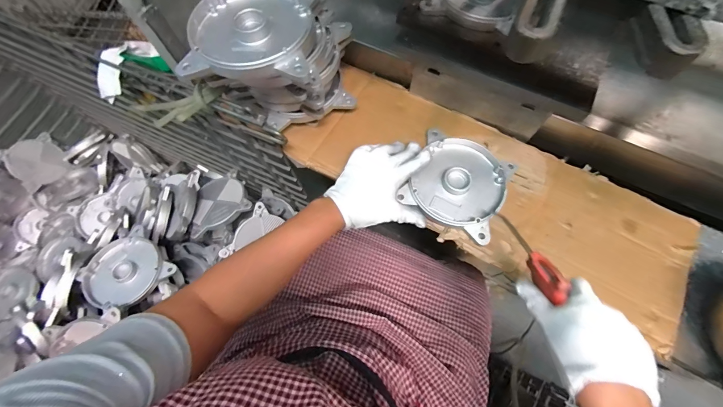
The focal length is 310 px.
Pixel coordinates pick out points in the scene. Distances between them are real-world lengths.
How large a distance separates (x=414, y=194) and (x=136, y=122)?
0.784m

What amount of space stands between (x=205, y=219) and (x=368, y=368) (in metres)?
0.494

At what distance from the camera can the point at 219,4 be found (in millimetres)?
381

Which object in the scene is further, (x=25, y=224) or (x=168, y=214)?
(x=25, y=224)

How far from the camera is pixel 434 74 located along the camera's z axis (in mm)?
471

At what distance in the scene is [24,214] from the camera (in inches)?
38.54

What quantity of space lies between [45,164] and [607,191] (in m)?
1.459

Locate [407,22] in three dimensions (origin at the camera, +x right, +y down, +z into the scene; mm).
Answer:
(67, -266, 455)

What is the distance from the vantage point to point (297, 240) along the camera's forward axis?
1.319 feet

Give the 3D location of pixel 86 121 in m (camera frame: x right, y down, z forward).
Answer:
(-0.949, -0.284, 1.072)

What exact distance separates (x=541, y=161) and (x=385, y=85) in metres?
0.282

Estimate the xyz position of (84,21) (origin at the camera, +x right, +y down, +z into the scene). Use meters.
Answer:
(-1.010, -0.664, 1.131)

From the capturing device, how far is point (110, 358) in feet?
0.780

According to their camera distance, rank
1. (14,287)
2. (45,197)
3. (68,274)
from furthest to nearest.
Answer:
(45,197) → (14,287) → (68,274)

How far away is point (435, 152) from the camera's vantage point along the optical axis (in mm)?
480

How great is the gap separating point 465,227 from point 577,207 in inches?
6.73

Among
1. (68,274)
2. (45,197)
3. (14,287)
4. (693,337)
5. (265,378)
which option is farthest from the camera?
(45,197)

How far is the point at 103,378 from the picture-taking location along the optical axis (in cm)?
22.2

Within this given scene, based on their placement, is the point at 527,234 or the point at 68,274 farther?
the point at 68,274

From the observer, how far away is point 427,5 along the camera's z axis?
1.448ft

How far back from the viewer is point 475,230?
0.436 m

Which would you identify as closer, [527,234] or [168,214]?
[527,234]

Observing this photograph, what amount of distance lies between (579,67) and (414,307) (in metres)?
0.447
